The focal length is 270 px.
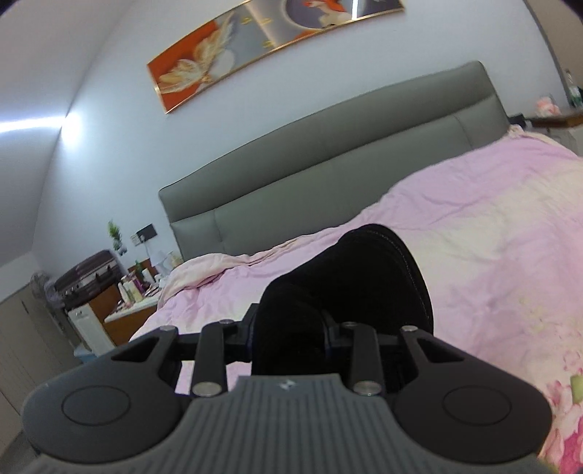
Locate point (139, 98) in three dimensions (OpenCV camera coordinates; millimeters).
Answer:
(-952, -931, 1370)

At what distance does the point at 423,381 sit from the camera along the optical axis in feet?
0.18

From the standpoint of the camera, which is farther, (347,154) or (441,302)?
(347,154)

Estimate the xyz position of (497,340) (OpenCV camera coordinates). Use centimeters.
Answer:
(28.1, 12.7, 26.9)

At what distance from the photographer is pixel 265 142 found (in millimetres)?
1264

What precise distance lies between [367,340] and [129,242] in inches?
78.81

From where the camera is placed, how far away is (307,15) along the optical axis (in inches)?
41.75

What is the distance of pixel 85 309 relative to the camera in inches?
57.04

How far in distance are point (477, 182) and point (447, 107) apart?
0.58 meters

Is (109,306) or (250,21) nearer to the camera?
(250,21)

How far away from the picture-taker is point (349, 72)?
1.16 meters

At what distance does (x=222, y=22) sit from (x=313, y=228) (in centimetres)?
128.1

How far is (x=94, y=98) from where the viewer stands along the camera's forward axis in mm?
1396

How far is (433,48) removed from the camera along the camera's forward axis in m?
1.01

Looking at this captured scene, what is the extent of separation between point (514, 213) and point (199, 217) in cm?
135.4

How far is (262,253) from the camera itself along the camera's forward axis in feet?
3.50
